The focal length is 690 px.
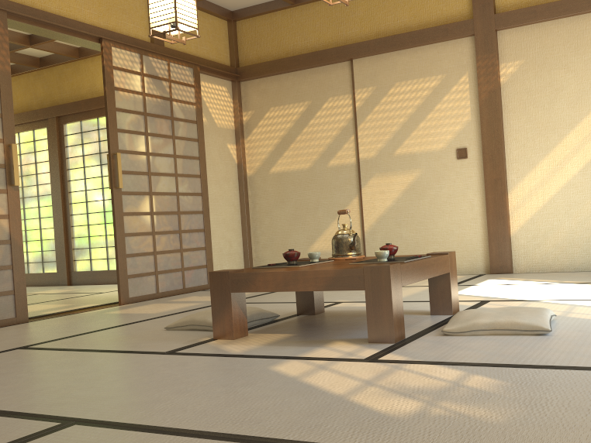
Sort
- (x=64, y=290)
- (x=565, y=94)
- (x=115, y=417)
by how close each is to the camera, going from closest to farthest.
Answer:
(x=115, y=417)
(x=565, y=94)
(x=64, y=290)

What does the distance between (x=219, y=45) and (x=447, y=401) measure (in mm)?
6150

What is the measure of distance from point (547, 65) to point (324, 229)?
2693 mm

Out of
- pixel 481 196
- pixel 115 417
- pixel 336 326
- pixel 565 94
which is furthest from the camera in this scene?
pixel 481 196

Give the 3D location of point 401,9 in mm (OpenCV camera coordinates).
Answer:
(1036, -2074, 6741)

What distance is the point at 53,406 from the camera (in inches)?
91.0

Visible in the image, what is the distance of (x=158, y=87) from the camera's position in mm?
6447

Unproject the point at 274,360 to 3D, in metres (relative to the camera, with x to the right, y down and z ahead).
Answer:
(-0.09, 0.58, 2.85)

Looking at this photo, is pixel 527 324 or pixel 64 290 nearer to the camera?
pixel 527 324

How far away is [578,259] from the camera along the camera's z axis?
599cm

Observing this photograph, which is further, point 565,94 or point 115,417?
point 565,94

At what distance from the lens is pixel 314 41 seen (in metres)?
7.23

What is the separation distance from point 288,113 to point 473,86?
202 cm

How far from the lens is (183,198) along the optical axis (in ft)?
21.8

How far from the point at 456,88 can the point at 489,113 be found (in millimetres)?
435

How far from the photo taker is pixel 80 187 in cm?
900

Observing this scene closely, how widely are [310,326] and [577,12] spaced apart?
3.94m

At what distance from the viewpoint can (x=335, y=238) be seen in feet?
13.3

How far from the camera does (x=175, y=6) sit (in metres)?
4.25

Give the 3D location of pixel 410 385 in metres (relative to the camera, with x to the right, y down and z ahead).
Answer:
(0.38, 0.54, 2.25)

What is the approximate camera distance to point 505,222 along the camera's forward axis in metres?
6.22

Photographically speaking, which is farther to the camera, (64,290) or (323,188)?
(64,290)

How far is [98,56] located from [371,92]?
12.5ft
